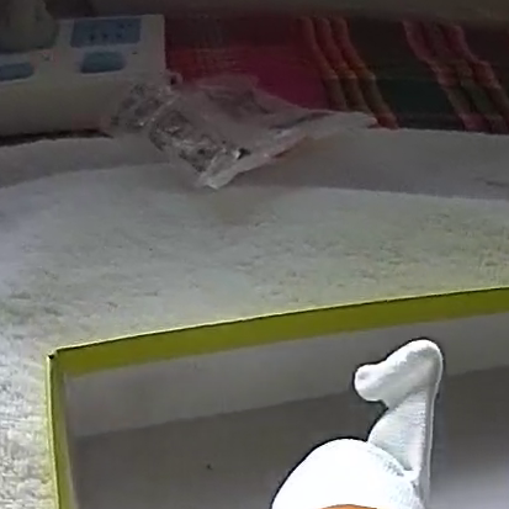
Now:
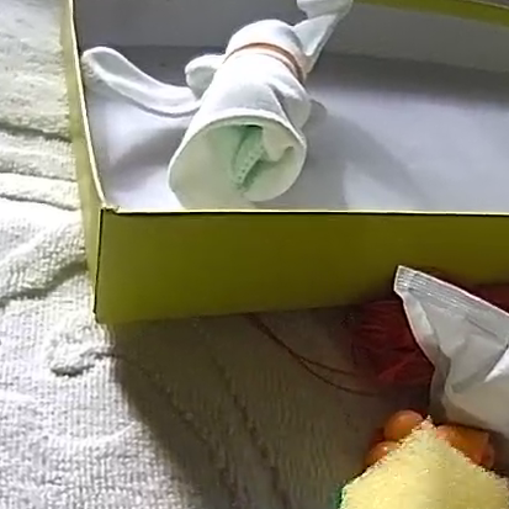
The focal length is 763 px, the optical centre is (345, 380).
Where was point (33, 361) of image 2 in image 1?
out of view
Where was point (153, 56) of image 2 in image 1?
[191, 451]
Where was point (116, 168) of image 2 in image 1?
out of view
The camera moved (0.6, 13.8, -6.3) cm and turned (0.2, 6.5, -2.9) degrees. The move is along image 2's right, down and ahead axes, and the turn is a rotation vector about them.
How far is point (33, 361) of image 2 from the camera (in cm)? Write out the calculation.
Match in image 1: out of view, so can't triangulate
Estimated depth ~ 17.1 cm
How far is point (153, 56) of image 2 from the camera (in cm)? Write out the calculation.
Match in image 1: (191, 451)
Lens distortion: too large to triangulate
Estimated depth ~ 25.9 cm
